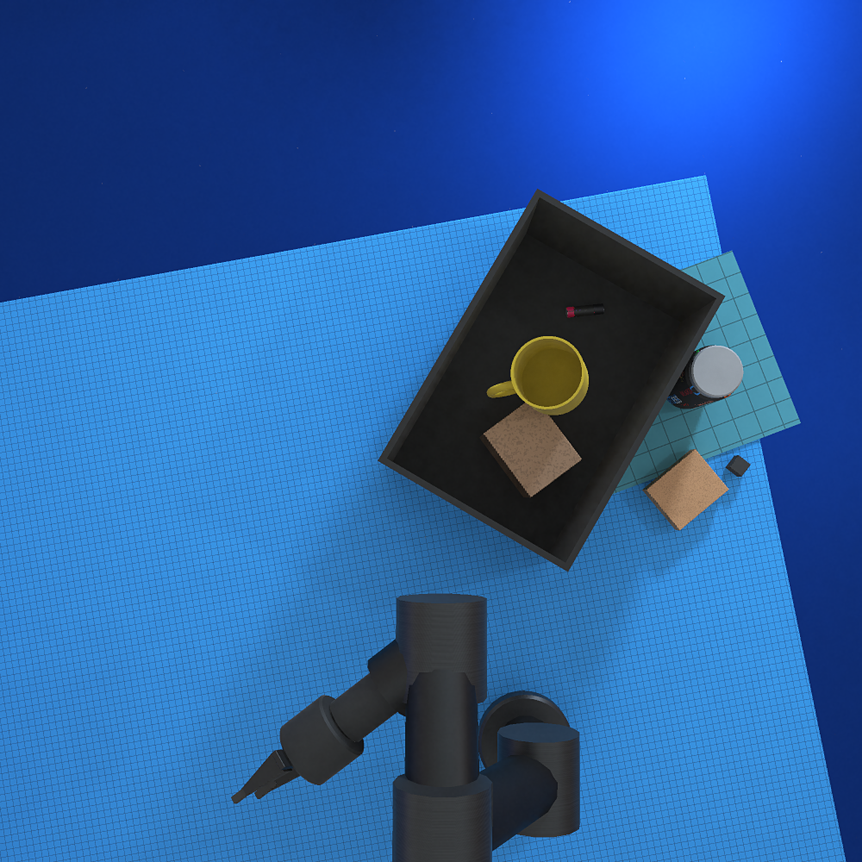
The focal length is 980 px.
**Question:** Let me know the depth of the jar at pixel x=707, y=377.
**Answer:** 1.19 meters

**Question:** Compute the norm of the vector from the block at pixel x=738, y=465 to the point at x=599, y=677.
**Answer:** 0.34 meters

**Question:** How far does the camera sit from the box at pixel x=685, y=490?
**Answer:** 1.31 meters

**Question:** Which one is closer to the lens, the point at x=127, y=364 or the point at x=304, y=725, in this image?
**Answer:** the point at x=304, y=725

**Question:** how about the block at pixel x=738, y=465, is it farther than 2 meters from the camera
Write 1 for yes and 0 for no.
**Answer:** 0

**Question:** From the box at pixel x=685, y=490, how far is the jar at pixel x=707, y=377?
**Answer:** 0.18 meters

**Question:** The point at x=579, y=451 — depth?
**Answer:** 1.33 meters

**Question:** Next, the distance between the point at x=127, y=364 and the point at x=579, y=451.
**Answer:** 0.63 meters

